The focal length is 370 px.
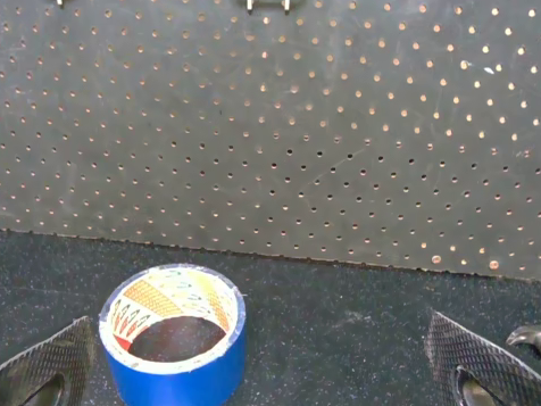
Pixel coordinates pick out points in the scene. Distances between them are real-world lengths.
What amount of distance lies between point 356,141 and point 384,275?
0.126 metres

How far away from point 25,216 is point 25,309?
121mm

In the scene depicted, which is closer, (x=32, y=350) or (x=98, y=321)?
(x=32, y=350)

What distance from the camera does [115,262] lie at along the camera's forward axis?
0.345 meters

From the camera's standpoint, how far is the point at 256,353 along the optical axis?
265 mm

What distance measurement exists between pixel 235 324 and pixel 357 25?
230mm

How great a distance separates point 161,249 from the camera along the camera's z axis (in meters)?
0.363

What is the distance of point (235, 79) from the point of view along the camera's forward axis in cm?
30.2

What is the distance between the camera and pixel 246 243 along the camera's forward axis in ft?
1.167

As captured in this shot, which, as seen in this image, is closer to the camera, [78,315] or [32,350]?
[32,350]

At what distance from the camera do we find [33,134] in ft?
1.112

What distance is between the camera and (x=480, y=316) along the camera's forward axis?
30.2cm

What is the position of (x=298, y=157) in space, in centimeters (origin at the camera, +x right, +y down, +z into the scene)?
(2.4, -3.9, 32.0)

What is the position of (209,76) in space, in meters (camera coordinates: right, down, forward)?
(-0.050, -0.103, 0.304)

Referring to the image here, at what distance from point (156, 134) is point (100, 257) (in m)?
0.130

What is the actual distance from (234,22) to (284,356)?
0.829 feet

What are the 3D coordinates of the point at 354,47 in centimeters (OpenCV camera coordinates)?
(6.3, -11.8, 28.4)

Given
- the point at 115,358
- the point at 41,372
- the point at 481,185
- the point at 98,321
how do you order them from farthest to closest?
1. the point at 481,185
2. the point at 98,321
3. the point at 115,358
4. the point at 41,372

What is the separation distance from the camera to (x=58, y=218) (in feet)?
1.209

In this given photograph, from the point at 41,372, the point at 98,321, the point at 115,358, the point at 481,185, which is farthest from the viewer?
the point at 481,185

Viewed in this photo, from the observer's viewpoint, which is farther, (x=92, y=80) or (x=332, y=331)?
(x=92, y=80)

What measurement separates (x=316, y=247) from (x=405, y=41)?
0.185 m

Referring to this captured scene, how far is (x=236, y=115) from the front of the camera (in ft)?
1.026
